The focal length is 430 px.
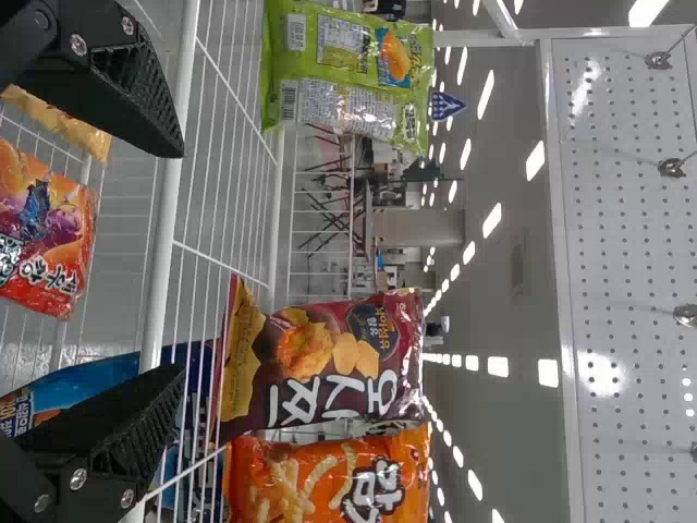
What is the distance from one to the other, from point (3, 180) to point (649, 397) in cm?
70.3

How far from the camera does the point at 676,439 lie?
0.457 metres

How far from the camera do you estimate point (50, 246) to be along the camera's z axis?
46.5cm

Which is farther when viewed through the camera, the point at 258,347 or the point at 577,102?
the point at 577,102

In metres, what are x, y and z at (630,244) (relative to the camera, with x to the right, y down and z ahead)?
(0.326, -0.017, 0.501)

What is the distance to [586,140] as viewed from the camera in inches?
20.71

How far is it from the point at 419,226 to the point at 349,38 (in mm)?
5563

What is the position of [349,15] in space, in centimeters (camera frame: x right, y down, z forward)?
(-0.5, -28.5, 49.8)

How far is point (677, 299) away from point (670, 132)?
0.664 feet

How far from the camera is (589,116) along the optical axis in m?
0.531

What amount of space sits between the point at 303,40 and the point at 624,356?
508 mm

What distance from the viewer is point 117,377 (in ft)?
1.450

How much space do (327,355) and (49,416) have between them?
282 mm

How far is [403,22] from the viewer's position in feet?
1.792

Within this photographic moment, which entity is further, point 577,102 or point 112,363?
point 577,102

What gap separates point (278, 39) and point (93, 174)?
332mm

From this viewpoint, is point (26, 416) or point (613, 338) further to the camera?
point (613, 338)

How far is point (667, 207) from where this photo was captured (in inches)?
19.80

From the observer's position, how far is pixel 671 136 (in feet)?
1.686

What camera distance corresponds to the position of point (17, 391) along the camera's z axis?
17.07 inches

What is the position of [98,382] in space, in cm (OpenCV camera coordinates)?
(-26.7, 13.0, 44.5)
